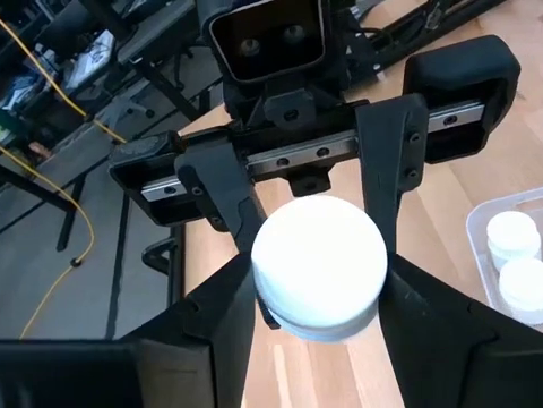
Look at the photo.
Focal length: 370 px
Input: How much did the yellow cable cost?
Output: Can't tell from the photo.
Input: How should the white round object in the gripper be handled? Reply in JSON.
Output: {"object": "white round object", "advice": "Grip it gently by the sides and keep it upright."}
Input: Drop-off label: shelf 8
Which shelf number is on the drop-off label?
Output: Shelf 8
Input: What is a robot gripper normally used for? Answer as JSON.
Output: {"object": "robot gripper", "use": "grasping and moving objects"}
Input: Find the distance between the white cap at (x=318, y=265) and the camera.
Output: approximately 3.6 inches
